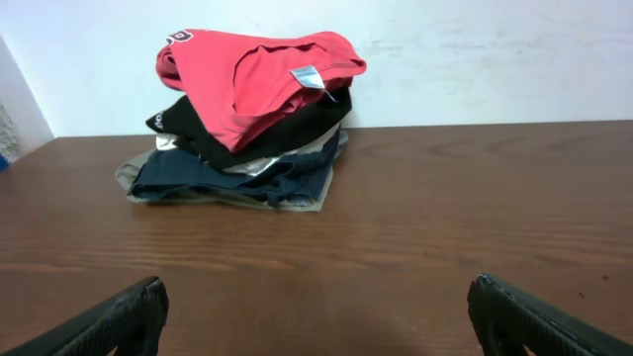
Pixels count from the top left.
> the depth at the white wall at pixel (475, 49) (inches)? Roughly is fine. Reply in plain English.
It's about 21 inches away.
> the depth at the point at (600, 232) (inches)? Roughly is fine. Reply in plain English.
It's about 14 inches away.
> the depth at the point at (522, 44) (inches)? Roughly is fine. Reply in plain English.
It's about 21 inches away.
